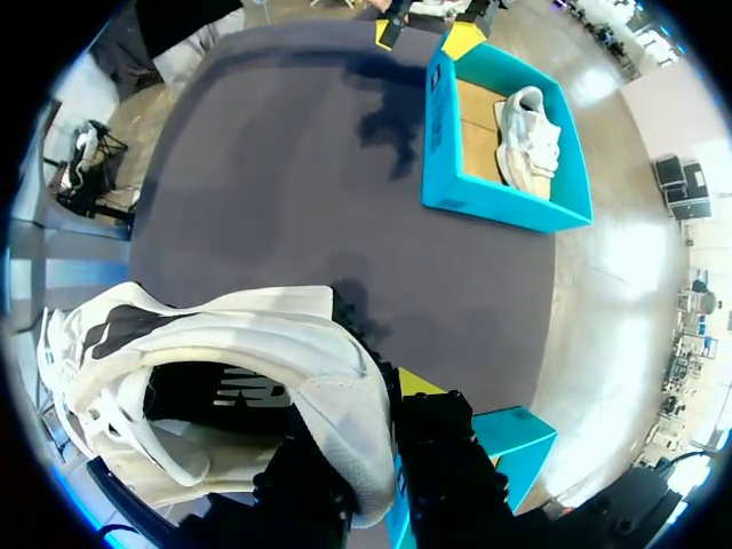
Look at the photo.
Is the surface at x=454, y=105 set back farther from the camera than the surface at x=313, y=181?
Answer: no
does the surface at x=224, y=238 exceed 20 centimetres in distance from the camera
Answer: yes
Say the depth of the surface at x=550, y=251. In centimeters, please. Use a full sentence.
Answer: The surface at x=550, y=251 is at a depth of 44.6 centimetres.
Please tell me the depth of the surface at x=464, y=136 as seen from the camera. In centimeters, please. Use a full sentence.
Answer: The camera depth at the surface at x=464, y=136 is 40.7 centimetres.
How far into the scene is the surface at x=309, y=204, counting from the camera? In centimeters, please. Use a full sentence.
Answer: From the viewpoint of this photo, the surface at x=309, y=204 is 37.5 centimetres away.
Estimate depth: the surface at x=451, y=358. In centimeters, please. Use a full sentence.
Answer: Along the camera's viewing axis, the surface at x=451, y=358 is 41.5 centimetres out.
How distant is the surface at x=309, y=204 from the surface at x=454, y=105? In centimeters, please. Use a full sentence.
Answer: Measured point to point, the surface at x=454, y=105 and the surface at x=309, y=204 are 27.7 centimetres apart.
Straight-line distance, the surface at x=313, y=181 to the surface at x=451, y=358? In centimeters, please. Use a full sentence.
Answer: The vector from the surface at x=313, y=181 to the surface at x=451, y=358 has a length of 39.8 centimetres.
